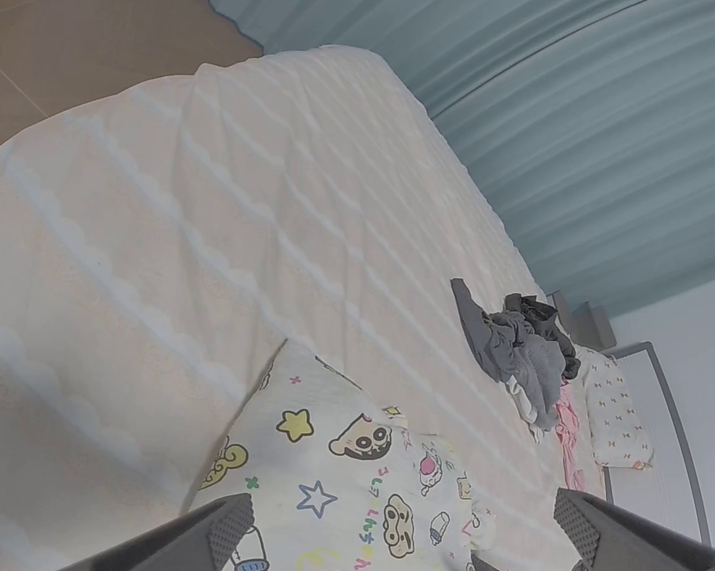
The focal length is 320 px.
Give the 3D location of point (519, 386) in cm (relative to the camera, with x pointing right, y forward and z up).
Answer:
(32.5, 57.4, -19.8)

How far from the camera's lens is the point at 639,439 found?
41.33 inches

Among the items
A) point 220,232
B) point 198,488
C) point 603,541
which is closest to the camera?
point 603,541

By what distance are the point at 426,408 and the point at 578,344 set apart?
167.2cm

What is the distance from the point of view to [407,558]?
0.615 ft

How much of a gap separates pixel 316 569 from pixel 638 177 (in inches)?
74.13

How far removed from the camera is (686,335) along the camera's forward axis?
1.271 m

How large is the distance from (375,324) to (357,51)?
0.911 m

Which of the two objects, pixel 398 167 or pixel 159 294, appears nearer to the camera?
pixel 159 294

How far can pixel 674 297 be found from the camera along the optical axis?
4.835 feet

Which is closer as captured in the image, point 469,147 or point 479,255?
point 479,255

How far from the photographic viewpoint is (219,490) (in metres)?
0.158

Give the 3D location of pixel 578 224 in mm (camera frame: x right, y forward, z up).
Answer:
(1140, 1468, 360)

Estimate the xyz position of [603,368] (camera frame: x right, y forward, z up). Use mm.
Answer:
(1289, 1364, -401)

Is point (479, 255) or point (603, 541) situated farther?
point (479, 255)

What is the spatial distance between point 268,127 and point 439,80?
1.159 m

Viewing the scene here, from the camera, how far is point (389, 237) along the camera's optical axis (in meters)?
0.494

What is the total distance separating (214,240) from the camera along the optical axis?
269 mm

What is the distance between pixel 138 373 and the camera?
0.179m

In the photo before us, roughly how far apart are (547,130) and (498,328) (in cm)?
114.1

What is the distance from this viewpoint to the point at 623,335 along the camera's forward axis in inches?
63.28

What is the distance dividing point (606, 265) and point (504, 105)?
110.4 cm

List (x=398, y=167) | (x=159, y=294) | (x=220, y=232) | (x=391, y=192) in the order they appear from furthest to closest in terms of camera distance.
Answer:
(x=398, y=167) → (x=391, y=192) → (x=220, y=232) → (x=159, y=294)
